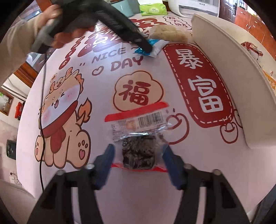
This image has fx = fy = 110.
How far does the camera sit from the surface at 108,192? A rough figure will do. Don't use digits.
Eleven centimetres.

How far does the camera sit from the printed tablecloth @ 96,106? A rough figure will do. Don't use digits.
Seventeen centimetres.

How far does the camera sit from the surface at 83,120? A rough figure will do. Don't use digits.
Sixteen centimetres.

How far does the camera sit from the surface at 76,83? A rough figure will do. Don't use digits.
Twenty-one centimetres.

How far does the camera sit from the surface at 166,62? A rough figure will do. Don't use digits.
Eighteen centimetres.

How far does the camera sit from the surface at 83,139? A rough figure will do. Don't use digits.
Fifteen centimetres.

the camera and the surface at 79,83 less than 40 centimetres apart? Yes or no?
Yes.

